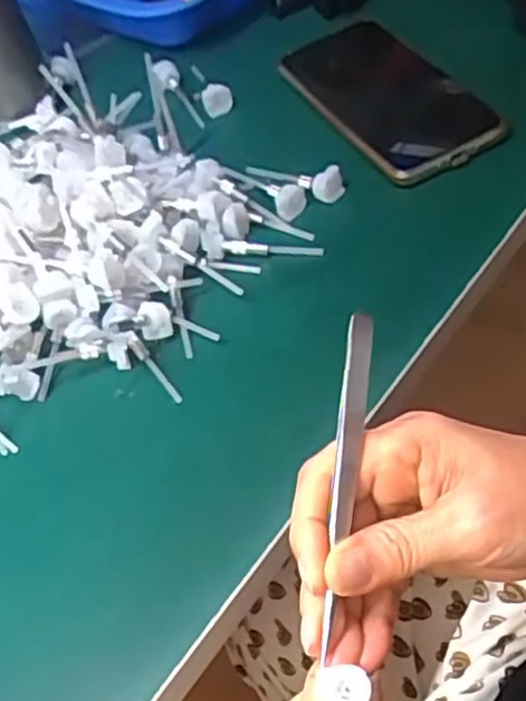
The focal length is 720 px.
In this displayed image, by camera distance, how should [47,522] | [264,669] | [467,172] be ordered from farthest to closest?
[264,669] > [467,172] > [47,522]

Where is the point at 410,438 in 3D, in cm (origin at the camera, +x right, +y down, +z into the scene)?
(5.4, 3.3, 26.1)

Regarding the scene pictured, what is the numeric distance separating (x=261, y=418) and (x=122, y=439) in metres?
0.070

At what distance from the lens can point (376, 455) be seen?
25.9cm

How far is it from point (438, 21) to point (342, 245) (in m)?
0.181

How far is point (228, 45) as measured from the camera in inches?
22.69

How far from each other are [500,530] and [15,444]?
24.9 centimetres

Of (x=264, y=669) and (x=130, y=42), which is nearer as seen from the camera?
(x=264, y=669)

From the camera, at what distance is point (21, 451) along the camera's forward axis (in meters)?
0.371

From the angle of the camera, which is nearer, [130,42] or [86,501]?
[86,501]

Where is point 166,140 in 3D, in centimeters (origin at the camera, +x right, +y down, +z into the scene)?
(-5.6, -11.9, 48.8)

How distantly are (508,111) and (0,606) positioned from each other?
387 millimetres

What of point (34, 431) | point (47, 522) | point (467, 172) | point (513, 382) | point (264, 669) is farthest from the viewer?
point (513, 382)

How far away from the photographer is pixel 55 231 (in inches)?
16.45

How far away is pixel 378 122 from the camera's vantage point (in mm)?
894

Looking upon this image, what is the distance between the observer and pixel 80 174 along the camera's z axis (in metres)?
0.444

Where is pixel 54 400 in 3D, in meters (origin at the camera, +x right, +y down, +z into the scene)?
(-0.108, 0.029, 0.391)

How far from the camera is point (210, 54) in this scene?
0.571 m

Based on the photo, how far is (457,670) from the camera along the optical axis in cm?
43.2

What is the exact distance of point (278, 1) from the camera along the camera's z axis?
0.585 m

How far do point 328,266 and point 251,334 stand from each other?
5.9 cm

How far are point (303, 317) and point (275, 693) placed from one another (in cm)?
33.9

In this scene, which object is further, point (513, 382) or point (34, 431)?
point (513, 382)
